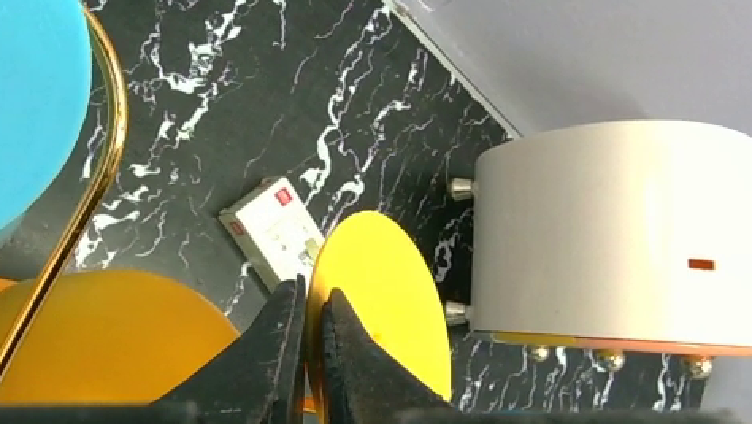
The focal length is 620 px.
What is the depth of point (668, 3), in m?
0.522
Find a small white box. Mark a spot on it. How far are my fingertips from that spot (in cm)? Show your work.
Where the fingertips would meet: pixel (312, 299), depth ≈ 14.9 cm
Small white box: pixel (270, 223), depth ≈ 48.7 cm
Forward = object depth - fingertip depth = 48.7 - 14.9 = 33.8 cm
Right of the fingertips ≈ -3.7 cm
Down from the fingertips ≈ -1.7 cm
Distance = √(forward² + right² + down²) = √(33.8² + (-3.7)² + (-1.7)²) = 34.0 cm
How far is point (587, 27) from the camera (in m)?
0.577
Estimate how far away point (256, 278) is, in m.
0.516
